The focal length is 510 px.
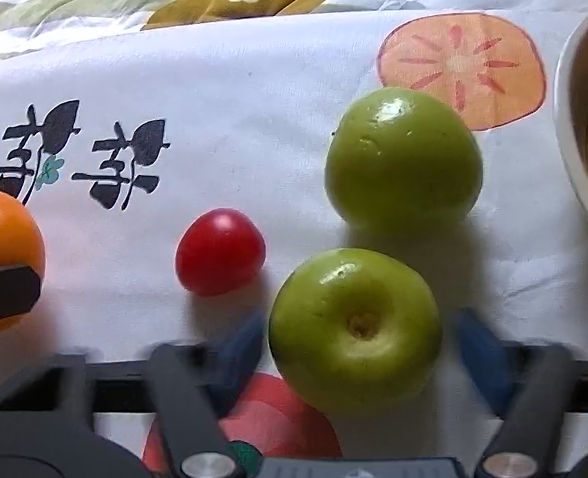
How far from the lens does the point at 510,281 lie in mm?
178

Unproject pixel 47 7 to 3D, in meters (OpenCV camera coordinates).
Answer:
(-0.412, -0.359, 0.703)

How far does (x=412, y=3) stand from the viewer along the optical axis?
496 mm

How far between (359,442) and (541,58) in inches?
7.69

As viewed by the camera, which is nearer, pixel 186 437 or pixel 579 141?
pixel 186 437

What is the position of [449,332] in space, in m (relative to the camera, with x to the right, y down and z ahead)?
(0.055, 0.034, 0.175)

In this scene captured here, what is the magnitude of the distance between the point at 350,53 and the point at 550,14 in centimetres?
11.5

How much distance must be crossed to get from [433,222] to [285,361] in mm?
75

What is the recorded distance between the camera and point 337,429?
0.17m

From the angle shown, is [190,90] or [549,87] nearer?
[549,87]

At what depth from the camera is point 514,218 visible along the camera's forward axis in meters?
0.19

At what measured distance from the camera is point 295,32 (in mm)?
262

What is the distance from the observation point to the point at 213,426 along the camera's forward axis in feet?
0.23

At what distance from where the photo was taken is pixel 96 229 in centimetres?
22.8

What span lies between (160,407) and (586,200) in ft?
0.47

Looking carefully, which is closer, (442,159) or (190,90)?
(442,159)

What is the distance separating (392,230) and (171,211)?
10.2 cm

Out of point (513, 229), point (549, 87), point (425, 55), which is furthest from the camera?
point (425, 55)

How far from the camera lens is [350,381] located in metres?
0.12

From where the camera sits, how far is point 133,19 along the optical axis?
0.63 m

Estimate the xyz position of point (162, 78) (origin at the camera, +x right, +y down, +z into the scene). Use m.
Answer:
(-0.074, -0.086, 0.266)

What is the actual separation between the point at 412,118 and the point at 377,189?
26 millimetres

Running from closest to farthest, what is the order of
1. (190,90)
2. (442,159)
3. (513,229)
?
1. (442,159)
2. (513,229)
3. (190,90)
